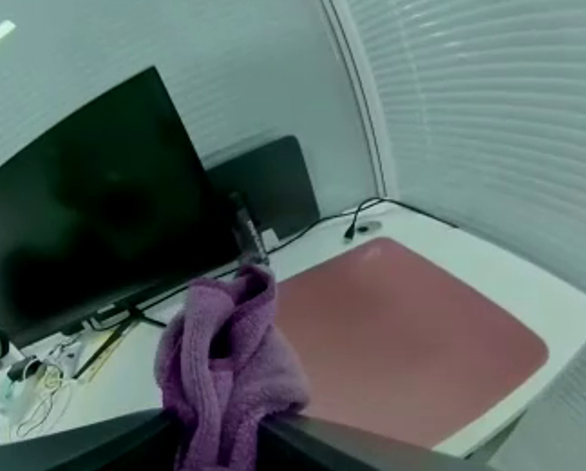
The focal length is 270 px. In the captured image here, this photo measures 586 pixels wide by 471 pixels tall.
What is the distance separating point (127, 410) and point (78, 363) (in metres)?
0.26

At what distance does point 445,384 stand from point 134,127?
0.57 metres

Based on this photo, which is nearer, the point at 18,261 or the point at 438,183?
the point at 18,261

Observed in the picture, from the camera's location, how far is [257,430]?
78 mm

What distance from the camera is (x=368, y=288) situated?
0.49 m

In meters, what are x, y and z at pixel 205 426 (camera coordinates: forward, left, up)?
(0.071, 0.025, -0.061)

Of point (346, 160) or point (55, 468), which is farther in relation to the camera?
point (346, 160)

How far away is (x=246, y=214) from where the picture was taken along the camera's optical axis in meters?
0.58

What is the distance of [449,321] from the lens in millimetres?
378

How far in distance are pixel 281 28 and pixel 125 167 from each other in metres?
0.51

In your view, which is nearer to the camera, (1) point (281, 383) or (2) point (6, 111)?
(1) point (281, 383)

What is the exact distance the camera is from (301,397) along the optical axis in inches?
3.69

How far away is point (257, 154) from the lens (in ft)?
2.04

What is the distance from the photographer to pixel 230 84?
608mm

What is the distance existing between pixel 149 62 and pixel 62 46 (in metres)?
0.21

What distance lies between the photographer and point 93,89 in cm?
48.5

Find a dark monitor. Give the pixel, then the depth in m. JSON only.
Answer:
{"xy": [93, 212], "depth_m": 0.405}

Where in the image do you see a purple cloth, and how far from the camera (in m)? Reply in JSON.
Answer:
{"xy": [221, 386], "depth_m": 0.082}

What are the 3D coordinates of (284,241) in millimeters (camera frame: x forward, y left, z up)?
(724, 20, -16)
